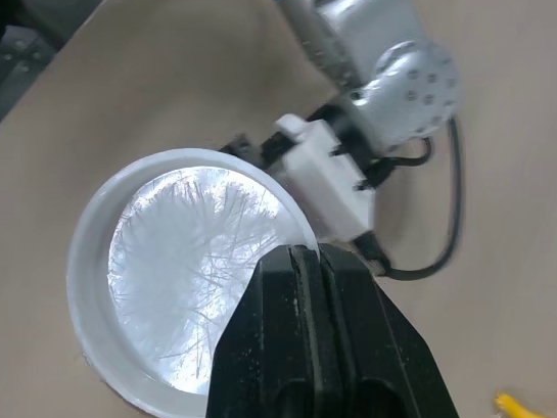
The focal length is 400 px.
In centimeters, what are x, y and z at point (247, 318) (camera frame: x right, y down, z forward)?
(-0.5, 1.8, 6.6)

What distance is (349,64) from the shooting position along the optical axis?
0.694ft

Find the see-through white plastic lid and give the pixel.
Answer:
(163,279)

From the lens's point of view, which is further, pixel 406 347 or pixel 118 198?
pixel 118 198

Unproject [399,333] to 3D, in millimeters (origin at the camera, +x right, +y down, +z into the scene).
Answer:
(20, 21, 66)

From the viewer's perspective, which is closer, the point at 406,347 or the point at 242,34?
the point at 406,347

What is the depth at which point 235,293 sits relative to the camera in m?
0.106

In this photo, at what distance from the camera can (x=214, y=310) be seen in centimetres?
10.8

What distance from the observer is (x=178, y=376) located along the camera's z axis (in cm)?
10.5

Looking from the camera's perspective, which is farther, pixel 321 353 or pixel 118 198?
pixel 118 198

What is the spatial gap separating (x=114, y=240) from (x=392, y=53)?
6.77 inches

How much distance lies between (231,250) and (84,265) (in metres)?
0.039

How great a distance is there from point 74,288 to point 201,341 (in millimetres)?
36

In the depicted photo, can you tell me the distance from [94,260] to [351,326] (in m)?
0.074

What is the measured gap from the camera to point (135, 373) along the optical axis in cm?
10.2

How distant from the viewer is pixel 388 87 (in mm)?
209

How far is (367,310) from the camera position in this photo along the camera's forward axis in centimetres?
6.7

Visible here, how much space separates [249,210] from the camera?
4.19 inches
